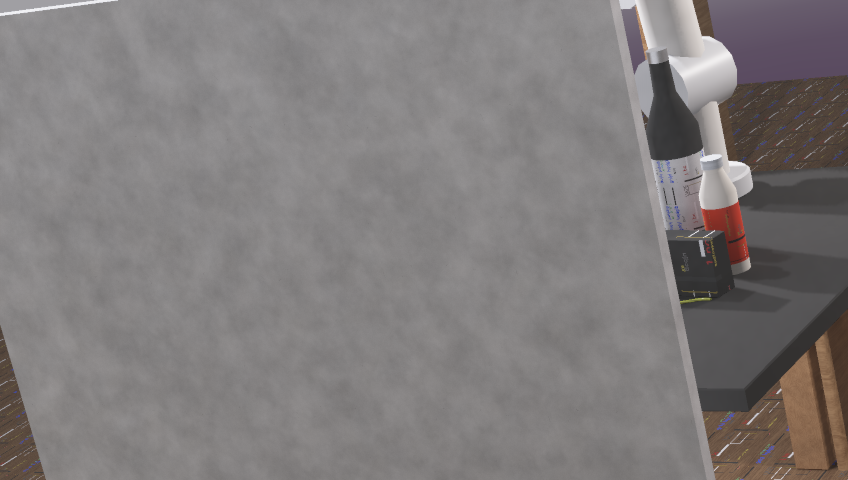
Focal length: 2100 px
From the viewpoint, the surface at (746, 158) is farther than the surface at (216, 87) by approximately 4.29 m.
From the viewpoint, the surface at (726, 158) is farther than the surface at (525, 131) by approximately 0.91 m.
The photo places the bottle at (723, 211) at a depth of 2.85 m.
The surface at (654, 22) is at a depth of 3.16 m.
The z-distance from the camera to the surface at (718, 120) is 3.21 m.
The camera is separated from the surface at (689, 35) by 3.16 m.
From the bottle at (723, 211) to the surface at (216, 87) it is 0.74 m.
